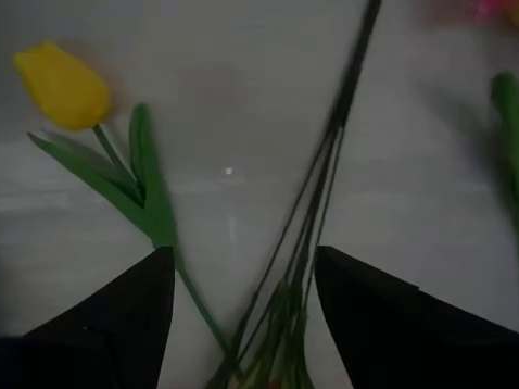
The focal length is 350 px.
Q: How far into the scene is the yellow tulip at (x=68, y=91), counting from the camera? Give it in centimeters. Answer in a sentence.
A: The yellow tulip at (x=68, y=91) sits 17.8 centimeters from the camera.
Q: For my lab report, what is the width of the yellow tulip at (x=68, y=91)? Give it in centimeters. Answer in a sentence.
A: The true width of the yellow tulip at (x=68, y=91) is 3.1 centimeters.
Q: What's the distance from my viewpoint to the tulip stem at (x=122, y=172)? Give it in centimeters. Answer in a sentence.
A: Measured from the camera, the tulip stem at (x=122, y=172) is 21.7 centimeters away.
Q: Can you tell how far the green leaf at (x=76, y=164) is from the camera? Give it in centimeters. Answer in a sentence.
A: The range from the camera to the green leaf at (x=76, y=164) is 21.4 centimeters.
